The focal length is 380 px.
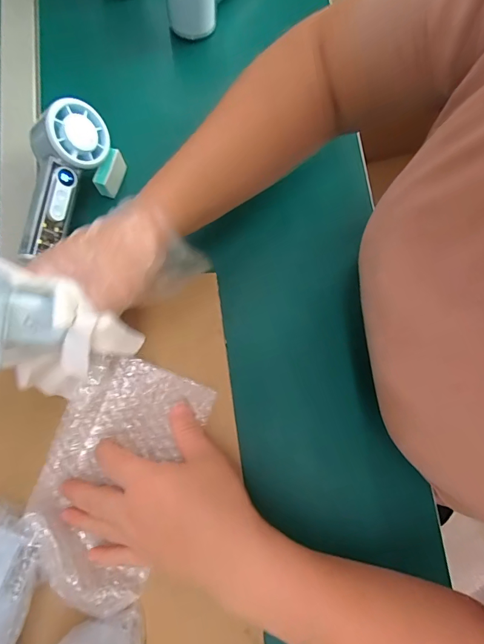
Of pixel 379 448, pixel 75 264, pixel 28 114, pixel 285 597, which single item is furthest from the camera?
pixel 28 114

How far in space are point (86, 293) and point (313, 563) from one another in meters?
0.243

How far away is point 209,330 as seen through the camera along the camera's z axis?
0.347 meters

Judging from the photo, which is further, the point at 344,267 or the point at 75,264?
the point at 344,267

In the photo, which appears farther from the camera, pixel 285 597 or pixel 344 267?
pixel 344 267

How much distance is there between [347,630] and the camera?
221mm

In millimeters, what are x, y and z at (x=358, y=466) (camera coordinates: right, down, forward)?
(114, 144, 360)

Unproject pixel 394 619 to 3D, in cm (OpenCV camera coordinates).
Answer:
(9.7, 19.1, 22.7)

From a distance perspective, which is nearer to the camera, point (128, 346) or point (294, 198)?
point (128, 346)

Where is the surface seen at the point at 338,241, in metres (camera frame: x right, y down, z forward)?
(0.101, -0.082, 0.400)

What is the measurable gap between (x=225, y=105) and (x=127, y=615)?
1.349 feet

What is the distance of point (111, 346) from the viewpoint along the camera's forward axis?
0.279 meters

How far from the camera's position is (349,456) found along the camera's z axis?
1.207 feet

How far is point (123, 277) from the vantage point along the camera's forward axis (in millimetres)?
275

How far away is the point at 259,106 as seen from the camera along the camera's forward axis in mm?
307

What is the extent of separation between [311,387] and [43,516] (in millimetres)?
272

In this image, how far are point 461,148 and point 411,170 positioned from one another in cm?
3.6

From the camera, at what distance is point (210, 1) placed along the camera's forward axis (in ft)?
1.373

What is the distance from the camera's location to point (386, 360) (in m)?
0.255

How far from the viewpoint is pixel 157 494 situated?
0.257 metres

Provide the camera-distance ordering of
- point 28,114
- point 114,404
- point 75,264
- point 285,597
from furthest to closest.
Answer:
1. point 28,114
2. point 114,404
3. point 75,264
4. point 285,597

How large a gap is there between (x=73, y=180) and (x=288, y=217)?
208 mm

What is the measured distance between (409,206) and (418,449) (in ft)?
0.517
